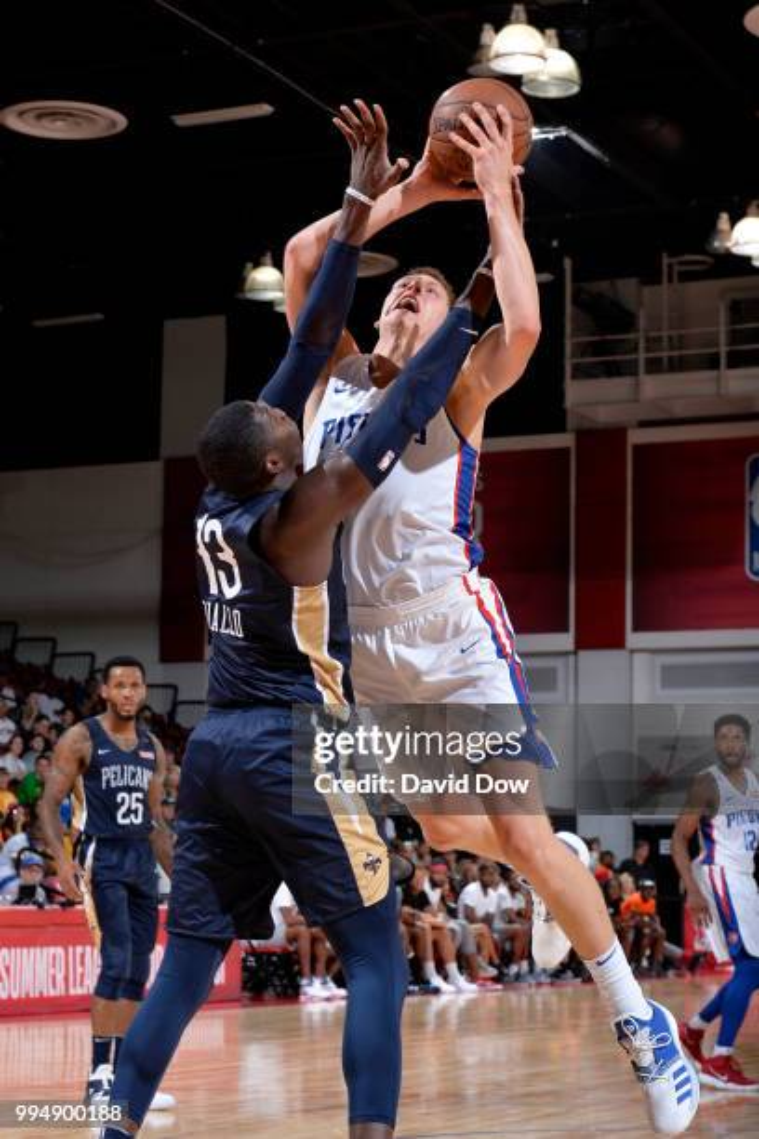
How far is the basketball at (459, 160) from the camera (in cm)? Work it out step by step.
Edge pixels: (473, 78), (473, 186)
Physical size ~ 31.6 cm
Size in the image = 186 - 78 = 108 px
Focal length ~ 1820 px
Depth = focal length * physical size / size in the image = 1820 * 31.6 / 108 = 532.5 cm
